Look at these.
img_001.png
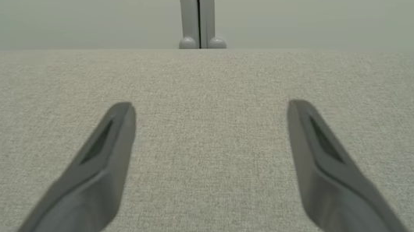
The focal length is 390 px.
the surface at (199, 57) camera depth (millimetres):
473
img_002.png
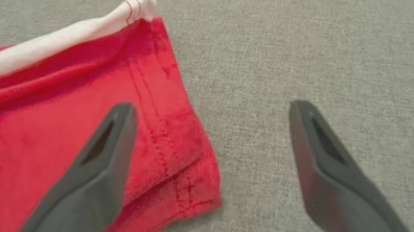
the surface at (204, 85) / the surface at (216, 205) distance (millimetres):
76
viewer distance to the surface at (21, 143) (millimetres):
174
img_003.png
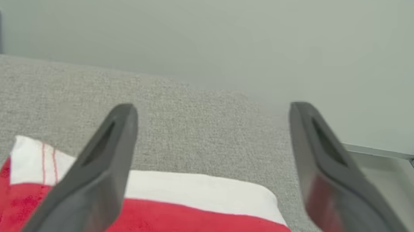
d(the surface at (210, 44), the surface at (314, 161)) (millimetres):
618
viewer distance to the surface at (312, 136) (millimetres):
96
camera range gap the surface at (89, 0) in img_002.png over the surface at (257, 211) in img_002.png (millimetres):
120
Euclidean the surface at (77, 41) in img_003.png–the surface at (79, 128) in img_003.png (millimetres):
416
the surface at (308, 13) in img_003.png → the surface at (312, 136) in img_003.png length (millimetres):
631
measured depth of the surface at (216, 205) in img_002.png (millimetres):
163
